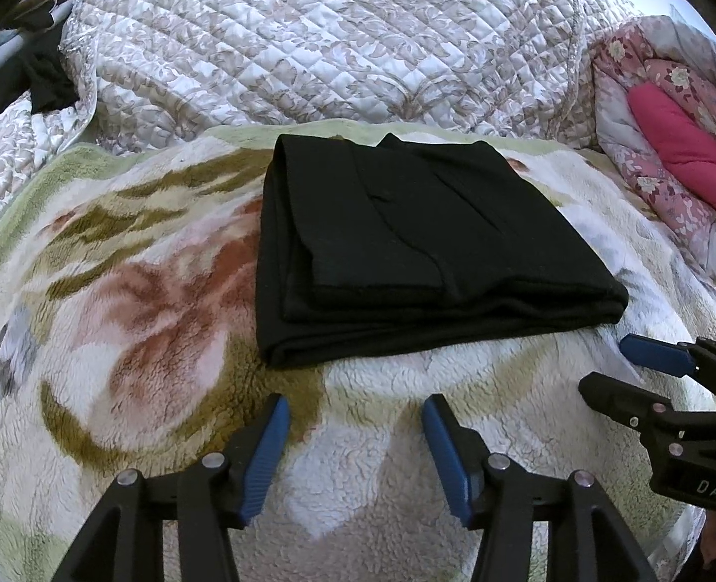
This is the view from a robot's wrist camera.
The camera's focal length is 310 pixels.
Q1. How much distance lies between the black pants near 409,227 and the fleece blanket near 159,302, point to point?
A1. 6.1 inches.

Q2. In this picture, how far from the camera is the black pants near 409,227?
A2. 6.0 inches.

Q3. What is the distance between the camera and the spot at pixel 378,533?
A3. 3.2 inches.

